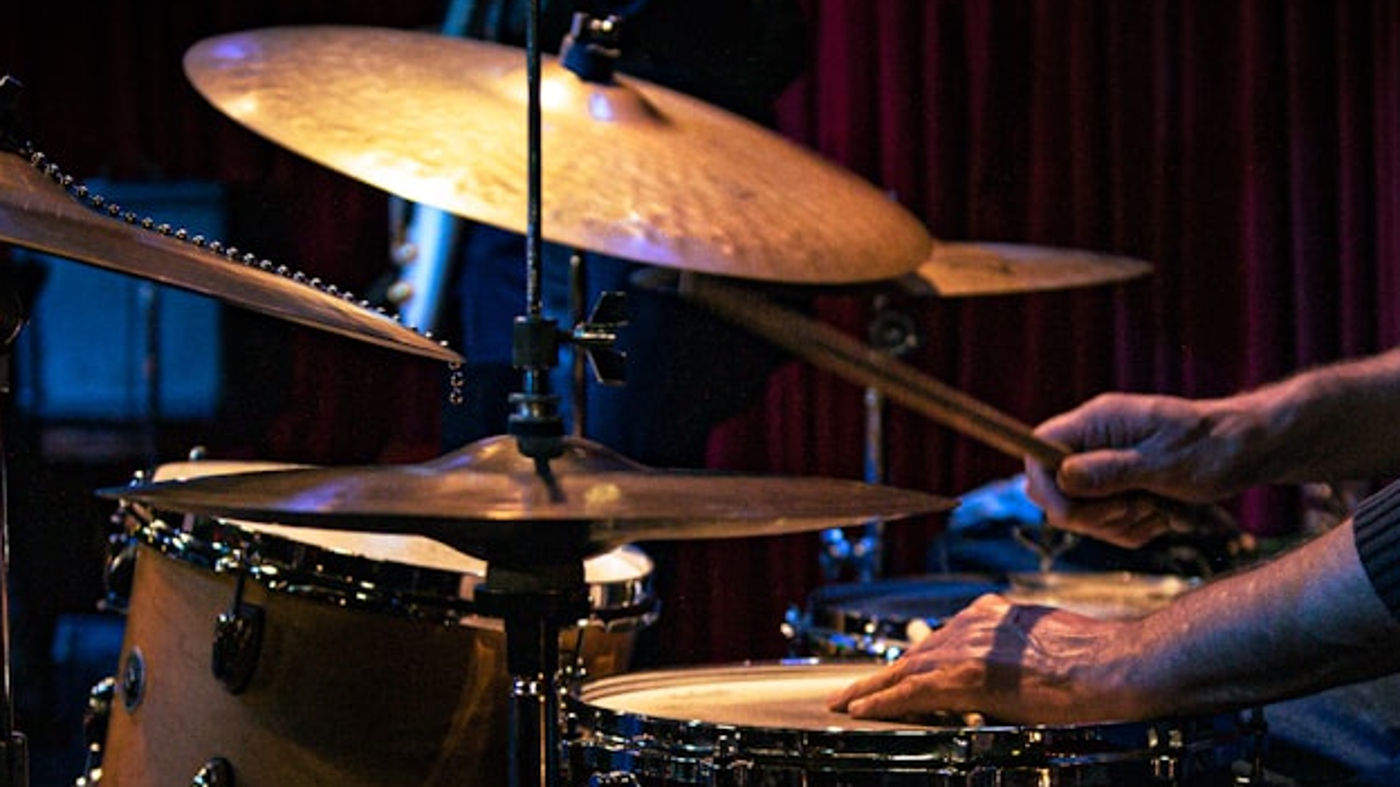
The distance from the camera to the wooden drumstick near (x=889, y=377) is 1.78 m.
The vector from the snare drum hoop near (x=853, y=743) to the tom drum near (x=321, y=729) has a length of 0.38 m.
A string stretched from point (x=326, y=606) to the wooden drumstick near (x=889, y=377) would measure 0.37 m.
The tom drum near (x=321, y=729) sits 1.91 m from the camera.
